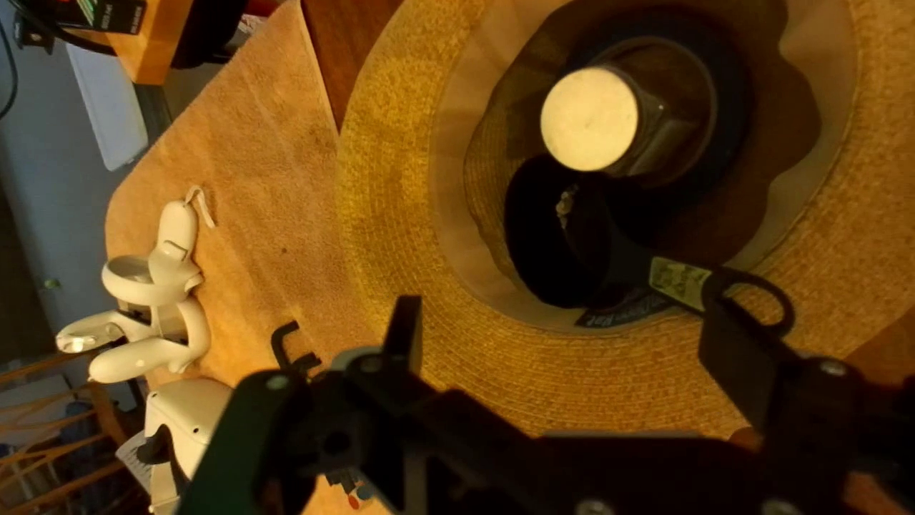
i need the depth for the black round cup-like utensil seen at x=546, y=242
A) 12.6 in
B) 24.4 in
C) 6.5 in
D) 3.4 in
A
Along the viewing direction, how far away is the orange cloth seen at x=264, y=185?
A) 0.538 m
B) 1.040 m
A
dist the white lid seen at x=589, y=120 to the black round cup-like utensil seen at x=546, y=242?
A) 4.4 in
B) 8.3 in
A
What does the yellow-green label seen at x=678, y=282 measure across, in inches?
0.6 in
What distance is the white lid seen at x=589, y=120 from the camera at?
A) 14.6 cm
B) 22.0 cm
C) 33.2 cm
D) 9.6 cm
B
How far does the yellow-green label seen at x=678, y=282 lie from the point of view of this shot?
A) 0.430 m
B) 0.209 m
B
